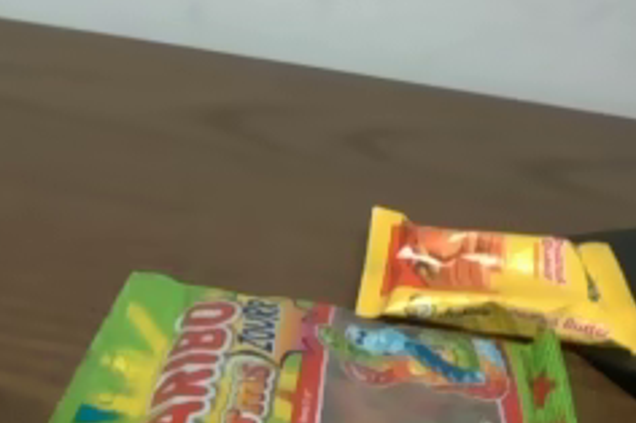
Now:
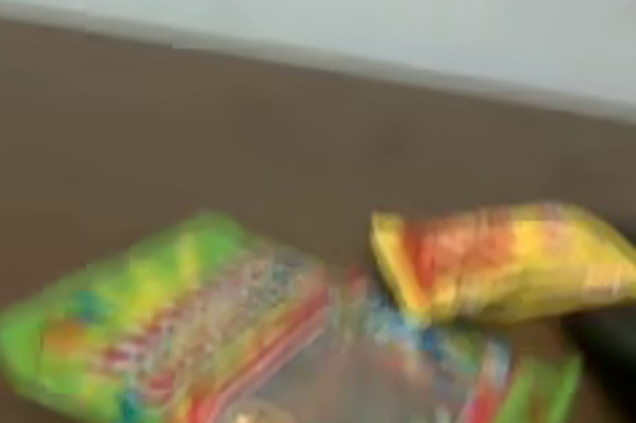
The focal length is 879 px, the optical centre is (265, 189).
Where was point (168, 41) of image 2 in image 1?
[146, 46]
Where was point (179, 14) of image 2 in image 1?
[156, 18]
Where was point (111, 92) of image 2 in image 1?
[90, 99]
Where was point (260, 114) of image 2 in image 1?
[240, 118]
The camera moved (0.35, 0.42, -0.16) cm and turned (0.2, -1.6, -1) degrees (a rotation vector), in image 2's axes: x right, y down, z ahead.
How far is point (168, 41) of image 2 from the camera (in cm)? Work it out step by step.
Same point in image 1: (146, 46)
Lens distortion: small
With the camera's turn undone = (146, 46) rotated by (-0.2, 1.6, 1) degrees = (173, 48)
Disparity in y = 48 − 41 = 7 px, too small to triangulate
Estimated depth ≈ 61.0 cm
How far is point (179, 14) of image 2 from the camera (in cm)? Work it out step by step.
Same point in image 1: (156, 18)
Lens distortion: small
With the camera's turn undone = (156, 18) rotated by (-0.2, 1.6, 1) degrees = (184, 20)
Disparity in y = 20 − 14 = 6 px, too small to triangulate
Estimated depth ≈ 61.0 cm
